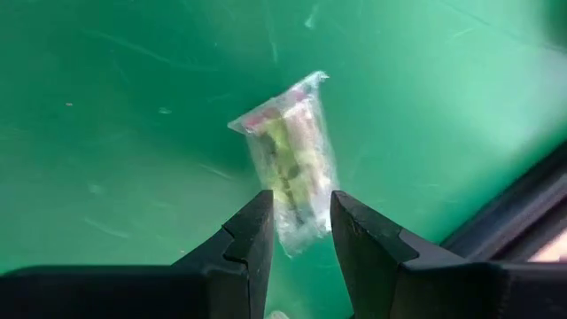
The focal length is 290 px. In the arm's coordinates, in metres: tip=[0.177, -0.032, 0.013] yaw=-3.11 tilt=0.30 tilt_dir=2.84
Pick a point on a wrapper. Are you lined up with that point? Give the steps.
Wrapper: pixel (299, 232)
Where the gripper would land: (296, 184)
Gap right in the picture ≈ 0.003 m
Gap up in the picture ≈ -0.028 m
Picture right, in the arm's axes = (cos(yaw), sin(yaw)) = (cos(-3.11), sin(-3.11)) = (-1.000, -0.032)
Picture up, in the arm's axes = (-sin(yaw), cos(yaw)) = (0.032, -1.000)
Move = gap right · picture right + gap up · picture up = 0.003 · (-1.000, -0.032) + (-0.028) · (0.032, -1.000) = (-0.004, 0.028) m
Goal = tip + move = (0.177, -0.032) + (-0.004, 0.028) = (0.173, -0.004) m
Length of the move = √((-0.004)² + 0.028²) = 0.028 m
Lined up (within 0.02 m)? 0.028 ≥ 0.02, so no
